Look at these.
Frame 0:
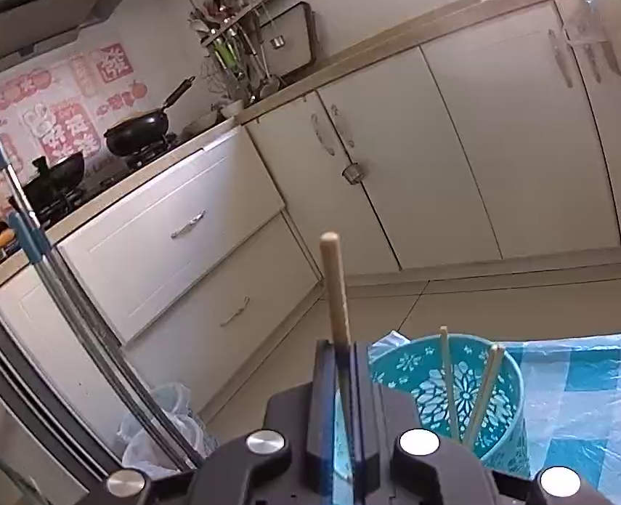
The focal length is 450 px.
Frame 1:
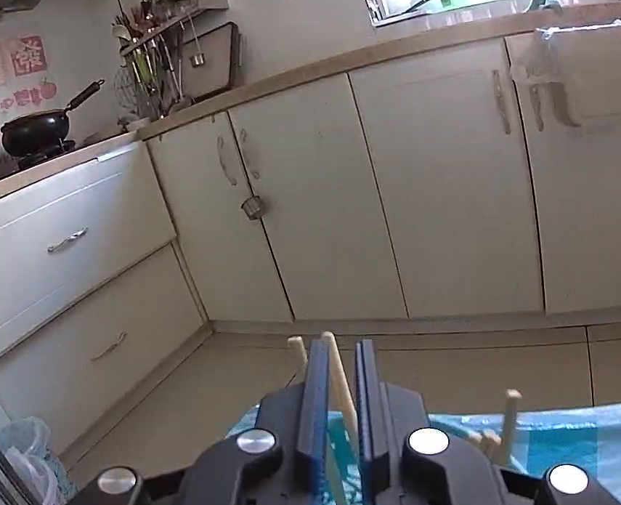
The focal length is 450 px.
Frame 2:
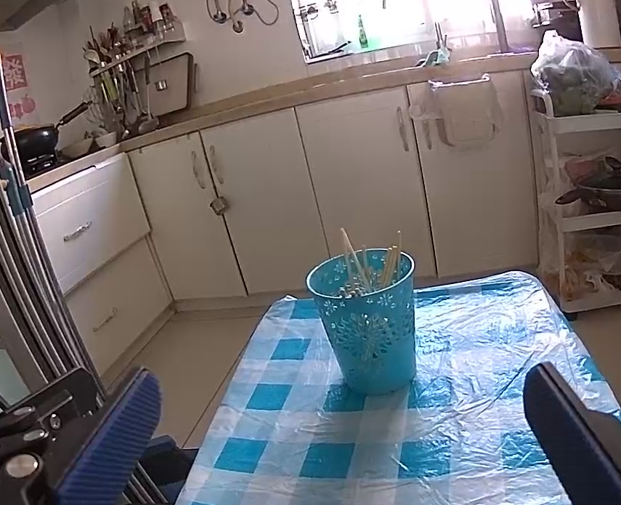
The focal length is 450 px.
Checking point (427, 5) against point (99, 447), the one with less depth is point (99, 447).
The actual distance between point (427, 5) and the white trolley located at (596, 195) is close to 44.2 inches.
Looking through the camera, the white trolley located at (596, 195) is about 40.9 inches away.
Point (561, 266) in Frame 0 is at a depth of 44.9 inches.
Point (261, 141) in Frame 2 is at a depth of 58.5 inches.
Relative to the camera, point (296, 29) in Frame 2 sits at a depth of 70.8 inches.
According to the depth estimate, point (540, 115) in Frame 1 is 32.0 inches from the camera.
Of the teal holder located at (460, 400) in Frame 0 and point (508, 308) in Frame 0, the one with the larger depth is point (508, 308) in Frame 0.
